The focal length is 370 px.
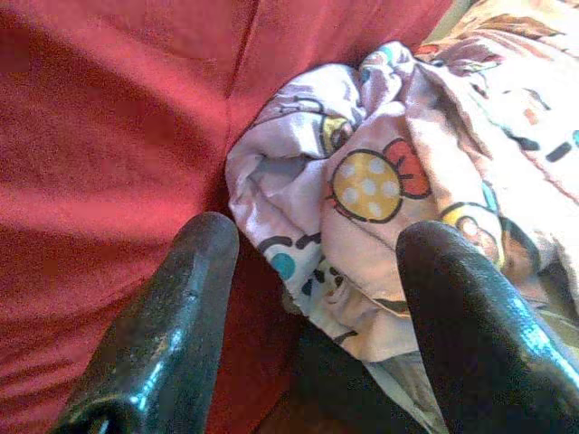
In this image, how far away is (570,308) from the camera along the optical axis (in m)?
0.30

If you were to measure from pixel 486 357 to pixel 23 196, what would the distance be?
19.3cm

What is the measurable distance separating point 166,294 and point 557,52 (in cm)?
87.9

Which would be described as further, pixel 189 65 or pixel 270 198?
pixel 270 198

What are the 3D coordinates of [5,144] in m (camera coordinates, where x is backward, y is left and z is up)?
(-0.147, 0.117, 0.030)

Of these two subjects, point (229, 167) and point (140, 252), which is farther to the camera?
point (229, 167)

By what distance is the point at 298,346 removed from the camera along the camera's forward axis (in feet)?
1.69

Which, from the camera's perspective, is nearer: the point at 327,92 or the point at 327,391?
the point at 327,92

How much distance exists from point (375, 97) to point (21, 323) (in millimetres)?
376

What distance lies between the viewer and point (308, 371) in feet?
1.77

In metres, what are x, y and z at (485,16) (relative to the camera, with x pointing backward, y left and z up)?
(-0.901, -0.488, 0.508)

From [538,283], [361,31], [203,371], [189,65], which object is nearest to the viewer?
[203,371]

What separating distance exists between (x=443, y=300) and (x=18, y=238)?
0.19 meters

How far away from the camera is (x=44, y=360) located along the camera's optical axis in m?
0.26

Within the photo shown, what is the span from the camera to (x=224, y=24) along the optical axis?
0.701 feet

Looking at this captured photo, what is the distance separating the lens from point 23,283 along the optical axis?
0.654ft

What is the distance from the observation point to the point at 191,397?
0.06 metres

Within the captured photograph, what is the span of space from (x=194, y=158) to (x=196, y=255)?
22.1 centimetres

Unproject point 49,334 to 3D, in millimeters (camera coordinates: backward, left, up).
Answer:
(-243, 164, -78)

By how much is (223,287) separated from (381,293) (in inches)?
9.46

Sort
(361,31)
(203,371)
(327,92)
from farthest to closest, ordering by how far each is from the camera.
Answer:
1. (361,31)
2. (327,92)
3. (203,371)

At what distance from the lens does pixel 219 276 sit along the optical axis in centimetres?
8.1

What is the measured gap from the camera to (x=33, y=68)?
13.5 centimetres
